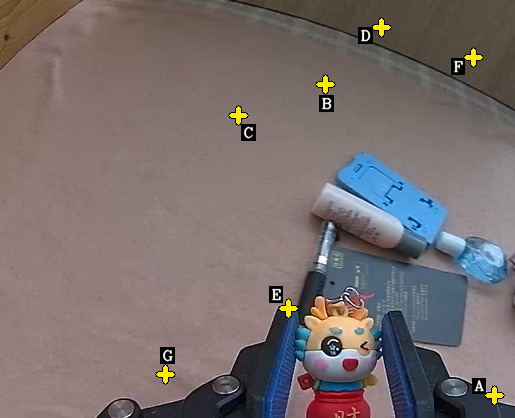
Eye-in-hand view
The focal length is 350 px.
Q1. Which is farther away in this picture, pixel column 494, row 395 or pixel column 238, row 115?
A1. pixel column 238, row 115

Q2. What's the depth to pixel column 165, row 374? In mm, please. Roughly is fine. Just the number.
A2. 154

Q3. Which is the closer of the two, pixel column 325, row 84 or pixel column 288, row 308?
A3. pixel column 288, row 308

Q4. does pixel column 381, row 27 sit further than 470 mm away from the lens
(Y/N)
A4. N

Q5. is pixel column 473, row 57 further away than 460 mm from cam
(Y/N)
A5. N

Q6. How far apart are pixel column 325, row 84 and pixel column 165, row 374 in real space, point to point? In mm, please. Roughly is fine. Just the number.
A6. 249

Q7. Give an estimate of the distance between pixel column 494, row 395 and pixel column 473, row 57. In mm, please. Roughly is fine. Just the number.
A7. 347

